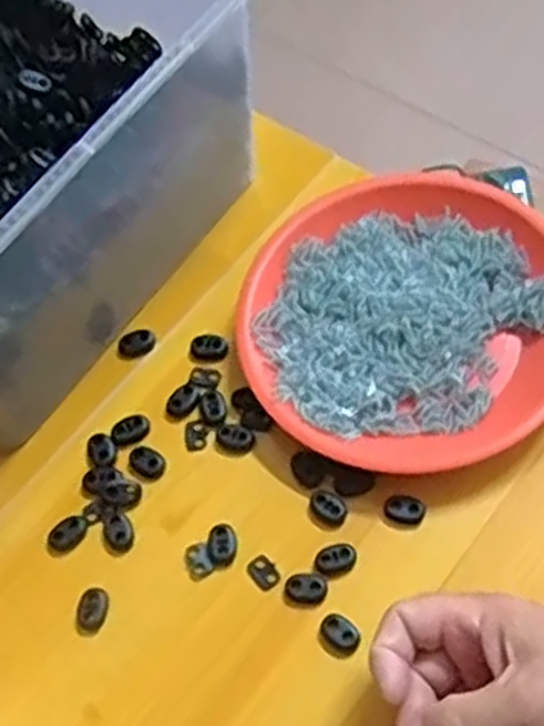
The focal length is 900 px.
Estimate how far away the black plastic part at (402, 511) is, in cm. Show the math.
Opposite edges: (382, 511), (426, 511)
Actual span ≈ 2.3 cm
Apparent span = 426 − 382 = 44 px
Distance from the camera = focal length × actual span ÷ apparent span = 900 × 2.3 ÷ 44 = 47.0 cm
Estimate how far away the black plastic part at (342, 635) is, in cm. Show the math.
Opposite edges: (339, 614), (340, 656)
Actual span ≈ 2.2 cm
Apparent span = √((340 − 339)² + (656 − 614)²) = 42 px
Distance from the camera = focal length × actual span ÷ apparent span = 900 × 2.2 ÷ 42 = 47.1 cm
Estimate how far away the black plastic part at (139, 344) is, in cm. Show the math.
Opposite edges: (117, 344), (156, 344)
Actual span ≈ 2.3 cm
Apparent span = 156 − 117 = 39 px
Distance from the camera = focal length × actual span ÷ apparent span = 900 × 2.3 ÷ 39 = 53.1 cm
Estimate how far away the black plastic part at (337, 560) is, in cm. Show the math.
Opposite edges: (314, 560), (356, 560)
Actual span ≈ 2.2 cm
Apparent span = 356 − 314 = 42 px
Distance from the camera = focal length × actual span ÷ apparent span = 900 × 2.2 ÷ 42 = 47.1 cm
